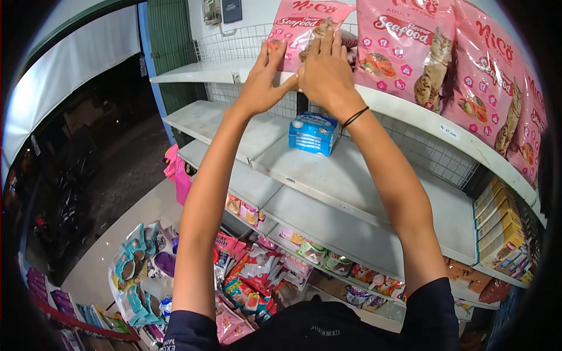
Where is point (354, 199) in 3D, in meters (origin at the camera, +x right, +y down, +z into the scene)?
(0.218, 0.077, 0.472)

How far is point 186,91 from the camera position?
1.14m

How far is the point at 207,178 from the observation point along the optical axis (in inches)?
11.36

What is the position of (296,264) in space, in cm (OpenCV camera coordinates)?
(14.0, 67.5, 119.4)

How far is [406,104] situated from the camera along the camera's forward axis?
226 mm

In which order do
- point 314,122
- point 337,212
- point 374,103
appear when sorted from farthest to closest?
point 337,212 > point 314,122 > point 374,103

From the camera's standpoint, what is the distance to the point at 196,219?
0.27 m

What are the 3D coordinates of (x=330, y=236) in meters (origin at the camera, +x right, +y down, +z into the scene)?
(0.226, 0.273, 0.707)

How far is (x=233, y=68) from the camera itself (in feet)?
2.94

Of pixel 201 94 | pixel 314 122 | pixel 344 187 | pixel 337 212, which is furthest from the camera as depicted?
pixel 201 94

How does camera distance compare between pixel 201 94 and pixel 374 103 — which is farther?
pixel 201 94

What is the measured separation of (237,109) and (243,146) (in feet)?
1.24

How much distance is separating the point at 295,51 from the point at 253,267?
4.048 feet

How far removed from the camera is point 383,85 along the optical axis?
0.24 metres

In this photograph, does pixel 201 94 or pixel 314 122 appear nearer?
pixel 314 122

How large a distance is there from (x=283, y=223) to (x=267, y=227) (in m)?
0.33

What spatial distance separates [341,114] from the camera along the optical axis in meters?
0.23

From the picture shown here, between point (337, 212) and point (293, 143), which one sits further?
point (337, 212)

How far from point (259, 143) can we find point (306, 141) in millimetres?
186

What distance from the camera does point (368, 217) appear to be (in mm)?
440

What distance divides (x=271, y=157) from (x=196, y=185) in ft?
1.22

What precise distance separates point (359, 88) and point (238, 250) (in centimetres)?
118.3

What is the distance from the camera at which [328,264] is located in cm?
84.8
